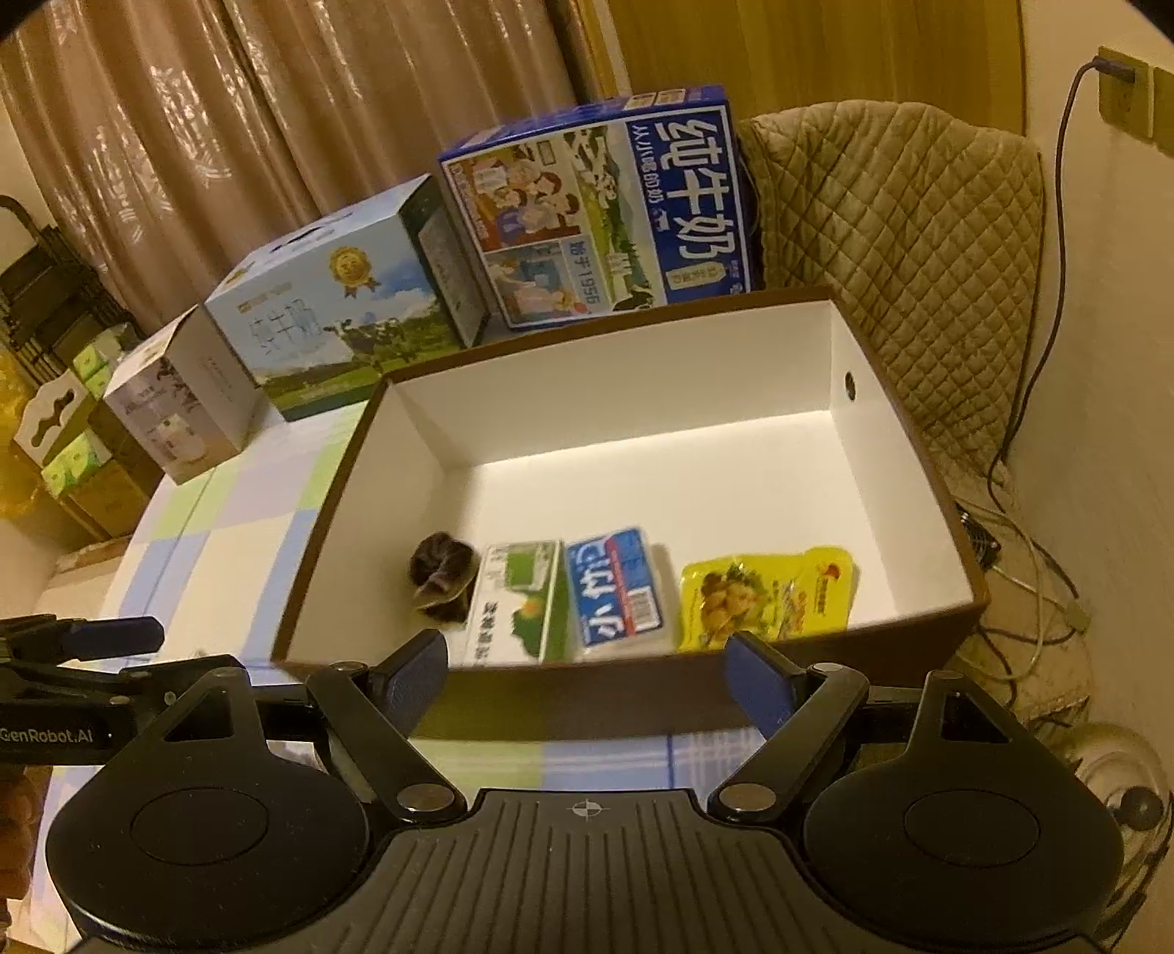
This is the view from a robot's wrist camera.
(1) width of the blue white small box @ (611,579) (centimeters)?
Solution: 5.0cm
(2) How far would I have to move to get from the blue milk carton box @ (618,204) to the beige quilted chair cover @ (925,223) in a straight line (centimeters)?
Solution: 35.9cm
